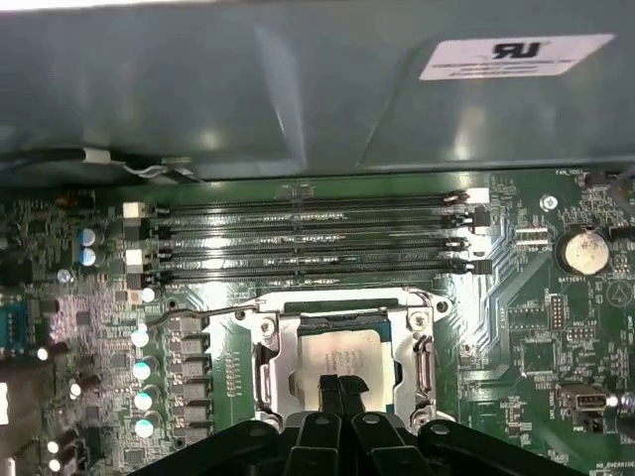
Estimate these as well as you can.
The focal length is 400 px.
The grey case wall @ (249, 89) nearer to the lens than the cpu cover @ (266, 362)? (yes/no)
yes
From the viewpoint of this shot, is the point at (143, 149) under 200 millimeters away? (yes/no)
yes
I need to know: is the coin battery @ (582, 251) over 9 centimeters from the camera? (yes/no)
yes
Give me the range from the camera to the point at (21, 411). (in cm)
Close to 16.5 centimeters.
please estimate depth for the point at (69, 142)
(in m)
The depth is 0.128 meters.
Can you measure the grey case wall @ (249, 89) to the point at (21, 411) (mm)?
roughly 170 millimeters
